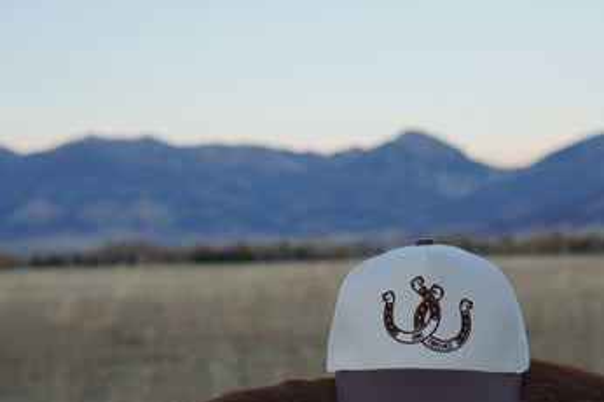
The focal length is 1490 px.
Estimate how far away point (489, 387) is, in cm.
134.1
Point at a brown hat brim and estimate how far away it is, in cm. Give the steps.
Location: (428, 399)
Opposite edges: (337, 397), (521, 399)
Apparent span = √((521 - 337)² + (399 - 397)²) = 184 px
Actual span ≈ 16.4 cm
Distance = focal length × actual span / apparent span = 1490 × 16.4 / 184 = 132.8 cm
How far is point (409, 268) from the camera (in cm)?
139.0
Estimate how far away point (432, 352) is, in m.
1.349
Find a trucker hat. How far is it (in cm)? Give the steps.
Location: (428, 341)
Opposite edges: (330, 336), (528, 346)
Apparent span = √((528 - 330)² + (346 - 336)²) = 198 px
Actual span ≈ 18.1 cm
Distance = focal length × actual span / apparent span = 1490 × 18.1 / 198 = 136.2 cm
